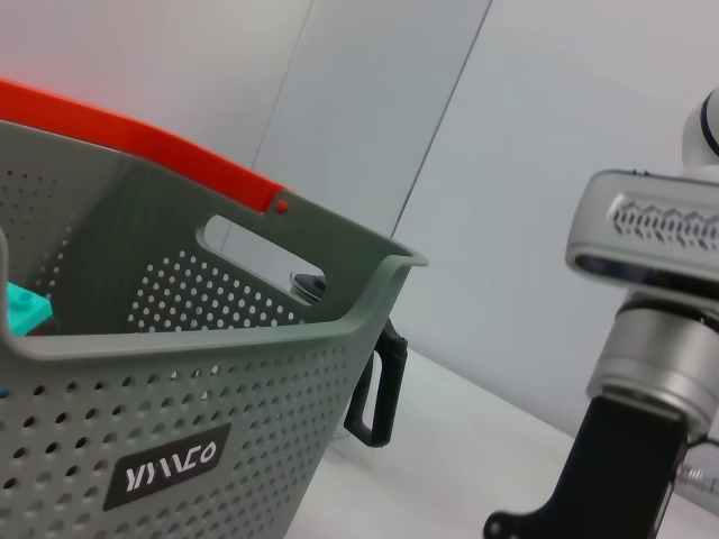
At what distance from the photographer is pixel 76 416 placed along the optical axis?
0.207 meters

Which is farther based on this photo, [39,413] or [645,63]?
[645,63]

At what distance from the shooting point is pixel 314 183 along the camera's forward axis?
0.737 meters

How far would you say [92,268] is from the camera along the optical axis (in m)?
0.485

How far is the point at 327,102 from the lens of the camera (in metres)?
0.699

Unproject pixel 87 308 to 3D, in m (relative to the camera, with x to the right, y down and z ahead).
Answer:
(-0.189, 0.025, 0.491)

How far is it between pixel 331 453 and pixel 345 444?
2.8 cm

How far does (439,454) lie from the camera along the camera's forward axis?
641mm

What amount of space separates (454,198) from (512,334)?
0.198 m

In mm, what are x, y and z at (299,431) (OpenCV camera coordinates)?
(-27, 80, 344)

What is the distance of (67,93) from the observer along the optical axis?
448 mm

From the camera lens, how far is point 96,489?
0.228 m

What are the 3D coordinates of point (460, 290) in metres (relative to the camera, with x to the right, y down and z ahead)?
(0.147, 0.023, 0.935)

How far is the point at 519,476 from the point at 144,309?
1.306 feet

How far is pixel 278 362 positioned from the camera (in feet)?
0.948

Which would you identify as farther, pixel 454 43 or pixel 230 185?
pixel 454 43

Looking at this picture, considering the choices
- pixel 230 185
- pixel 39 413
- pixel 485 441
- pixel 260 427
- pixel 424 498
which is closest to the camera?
pixel 39 413

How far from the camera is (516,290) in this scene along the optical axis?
906 mm

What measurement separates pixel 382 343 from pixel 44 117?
283 millimetres

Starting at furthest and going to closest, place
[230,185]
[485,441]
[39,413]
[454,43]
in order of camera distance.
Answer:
1. [454,43]
2. [485,441]
3. [230,185]
4. [39,413]

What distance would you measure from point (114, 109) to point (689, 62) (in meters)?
0.664

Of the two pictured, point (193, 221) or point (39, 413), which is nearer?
point (39, 413)

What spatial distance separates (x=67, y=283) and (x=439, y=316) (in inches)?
22.42
